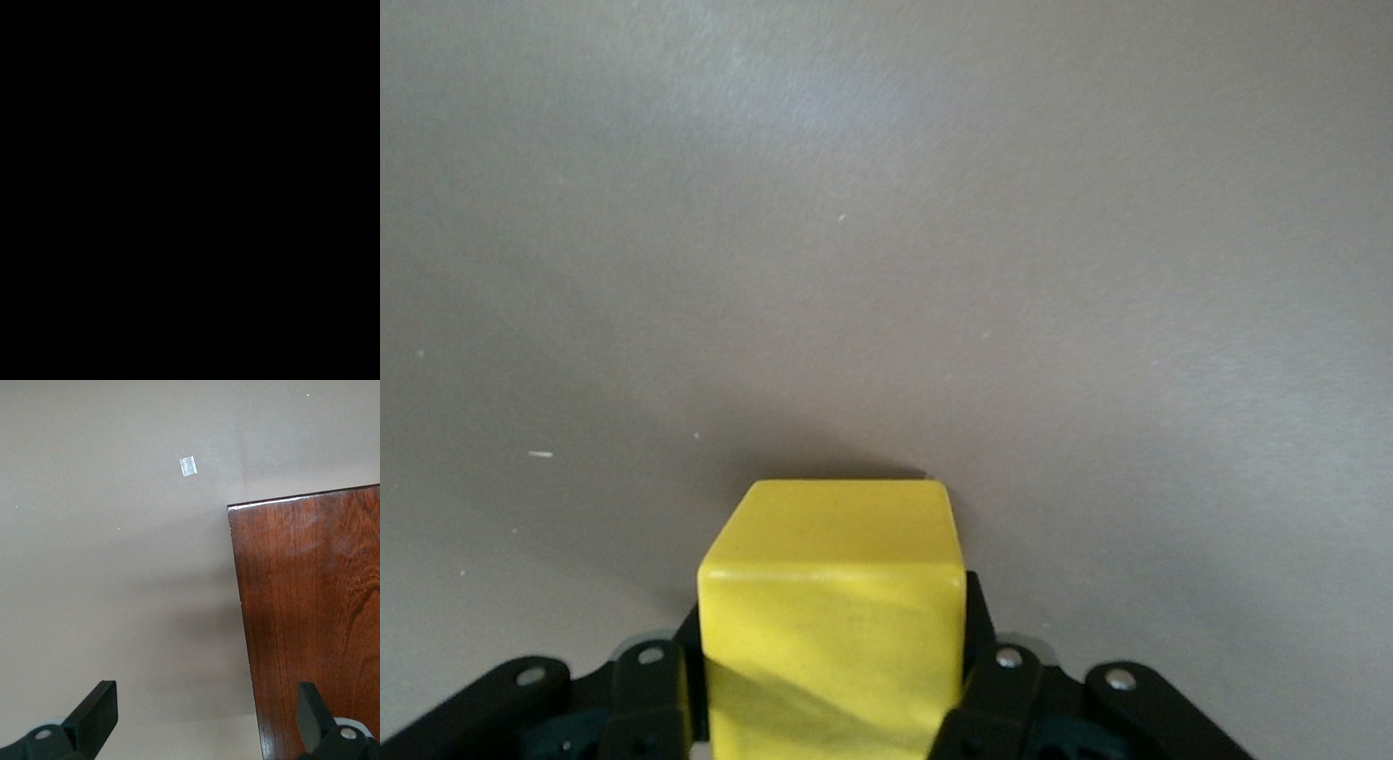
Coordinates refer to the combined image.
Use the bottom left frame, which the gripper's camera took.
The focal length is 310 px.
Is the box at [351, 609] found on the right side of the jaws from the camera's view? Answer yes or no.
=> Yes.
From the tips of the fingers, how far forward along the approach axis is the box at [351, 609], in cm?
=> 19.7
